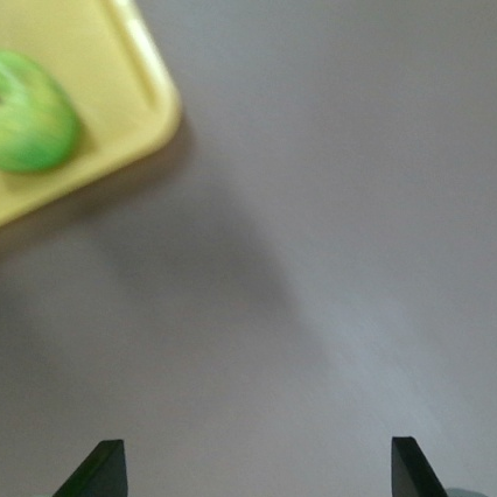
The gripper-frame move from the fingertips to the apple is 172 millimetres left, 156 millimetres up and 150 millimetres forward.
For the TCP to aim directly at the tray at pixel (95,43), the required in-plane correction is 144 millimetres left and 228 millimetres up.
The forward distance from the fingertips along the gripper's axis to the tray at pixel (95,43) is 227 millimetres.
